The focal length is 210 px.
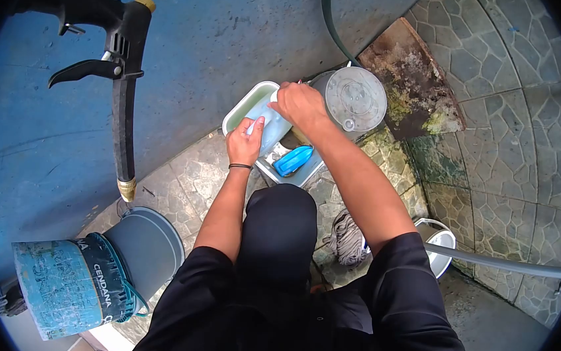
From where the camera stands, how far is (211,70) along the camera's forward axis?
1.071 feet

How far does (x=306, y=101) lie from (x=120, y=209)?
0.921 meters

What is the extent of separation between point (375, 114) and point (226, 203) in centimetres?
47.2

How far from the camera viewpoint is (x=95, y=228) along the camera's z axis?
0.723 m

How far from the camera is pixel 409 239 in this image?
222 mm

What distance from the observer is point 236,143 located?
413 mm

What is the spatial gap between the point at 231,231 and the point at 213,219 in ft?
0.139

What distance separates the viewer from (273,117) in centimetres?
45.0

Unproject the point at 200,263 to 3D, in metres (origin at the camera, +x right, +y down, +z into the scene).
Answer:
(-0.128, 0.141, 0.290)

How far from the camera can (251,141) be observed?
42.0cm

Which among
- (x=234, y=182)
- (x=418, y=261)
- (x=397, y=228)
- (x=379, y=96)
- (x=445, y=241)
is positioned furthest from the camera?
(x=445, y=241)

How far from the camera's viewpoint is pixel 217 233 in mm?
345

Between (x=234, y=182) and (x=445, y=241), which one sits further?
(x=445, y=241)

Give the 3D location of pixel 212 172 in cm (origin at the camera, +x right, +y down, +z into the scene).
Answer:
(-25.5, -1.1, 73.8)

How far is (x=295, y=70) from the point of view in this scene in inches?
21.35

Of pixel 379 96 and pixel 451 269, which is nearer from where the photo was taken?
pixel 379 96

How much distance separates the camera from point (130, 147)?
0.135m

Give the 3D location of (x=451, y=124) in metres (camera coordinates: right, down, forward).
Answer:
(0.507, -0.150, 0.434)

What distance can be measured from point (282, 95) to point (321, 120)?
0.091 m

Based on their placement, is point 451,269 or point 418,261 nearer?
point 418,261

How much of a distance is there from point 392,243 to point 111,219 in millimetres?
1091

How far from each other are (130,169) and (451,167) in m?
0.846

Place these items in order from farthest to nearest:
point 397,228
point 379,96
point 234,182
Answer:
1. point 379,96
2. point 234,182
3. point 397,228
